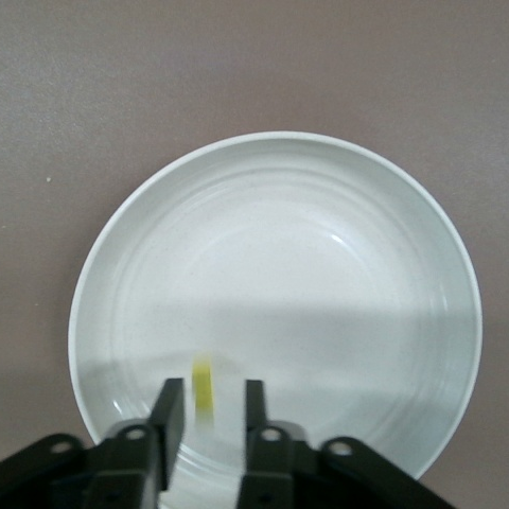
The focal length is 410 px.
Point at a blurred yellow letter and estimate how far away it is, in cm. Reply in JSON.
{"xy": [206, 385], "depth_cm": 21.2}
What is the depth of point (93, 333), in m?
0.20
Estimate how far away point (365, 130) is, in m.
0.21
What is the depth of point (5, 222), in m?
0.20
